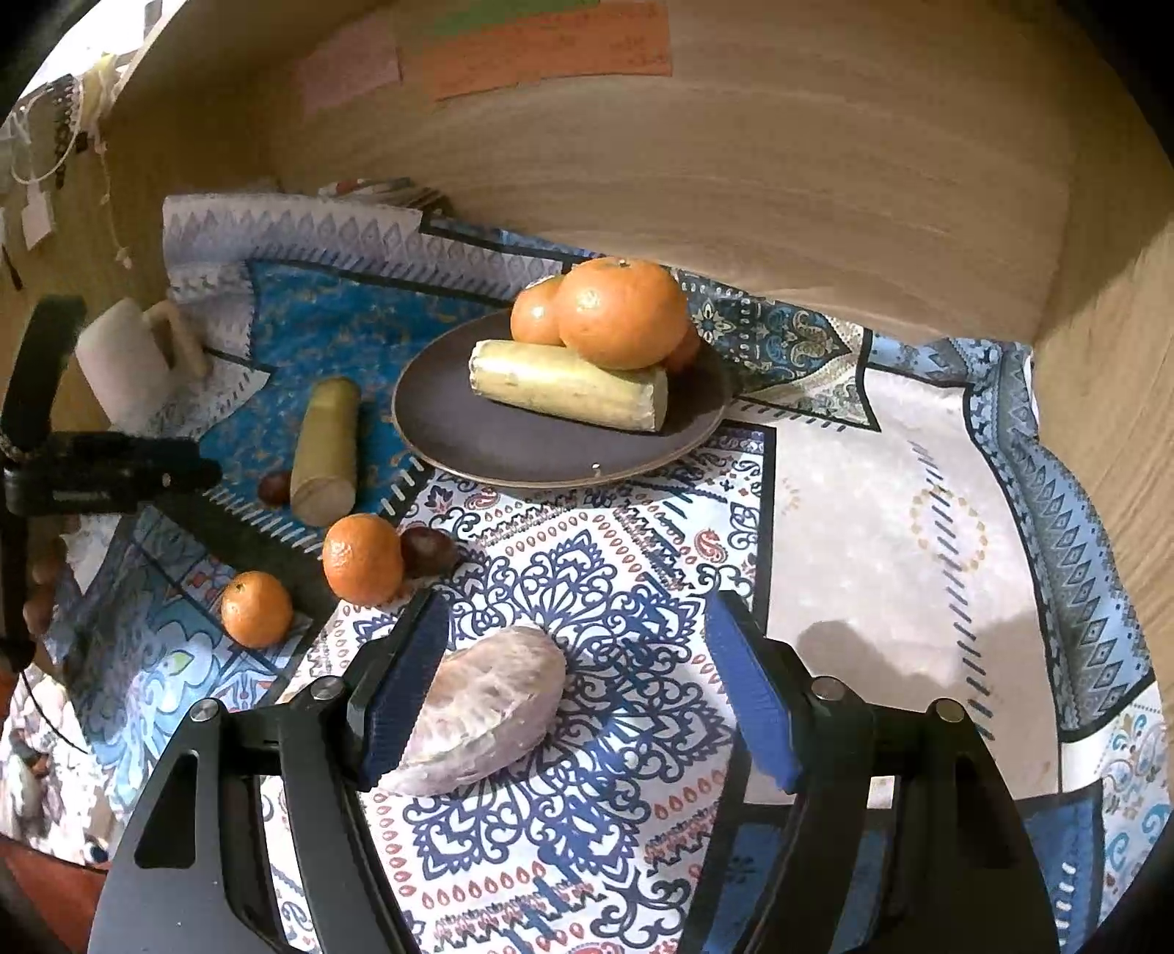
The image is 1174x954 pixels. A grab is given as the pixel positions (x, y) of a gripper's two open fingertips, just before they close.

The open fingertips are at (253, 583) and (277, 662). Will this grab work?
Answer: Yes

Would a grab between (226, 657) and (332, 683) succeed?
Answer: No

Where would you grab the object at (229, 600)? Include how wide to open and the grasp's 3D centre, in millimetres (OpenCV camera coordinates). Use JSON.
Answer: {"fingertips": [[228, 658], [296, 576]], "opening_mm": 52, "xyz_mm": [-137, 57, 158]}

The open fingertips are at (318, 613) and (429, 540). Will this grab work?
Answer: Yes

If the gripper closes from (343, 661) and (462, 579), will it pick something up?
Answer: No

